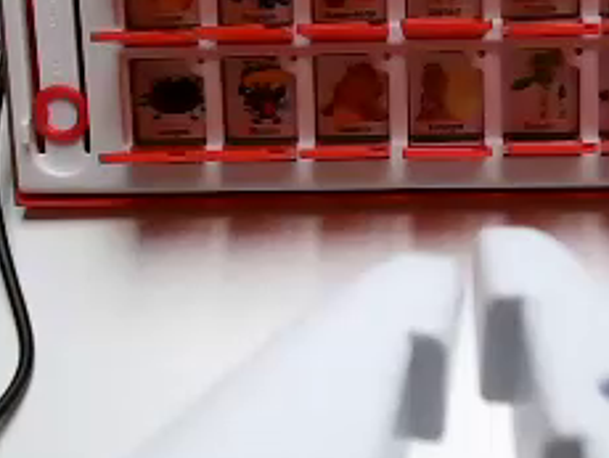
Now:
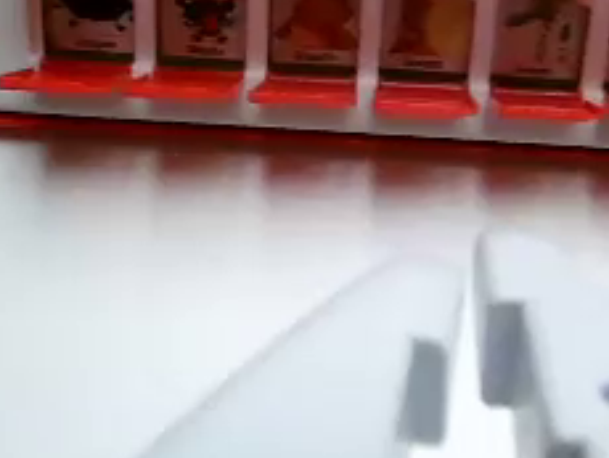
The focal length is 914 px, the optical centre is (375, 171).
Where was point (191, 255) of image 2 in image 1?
[260, 298]
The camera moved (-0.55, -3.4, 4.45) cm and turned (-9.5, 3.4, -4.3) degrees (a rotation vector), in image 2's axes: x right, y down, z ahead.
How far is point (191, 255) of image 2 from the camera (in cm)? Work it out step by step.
Match in image 1: (260, 298)
Lens distortion: small
Corrected for the turn = (260, 298) rotated by (9.5, -3.4, 4.3) degrees = (202, 135)
Shift in y = 135 − 255 = -120 px
Pixels from centre = 135 − 171 = -36 px
Depth = (focal length × move down − pixels from centre × move ahead) ÷ shift = (914 × (-3.4) − (-36) × 4.45) ÷ (-120) = (-3107.6 − (-160.2)) ÷ (-120) = -2947.4 ÷ (-120) = 24.6 cm
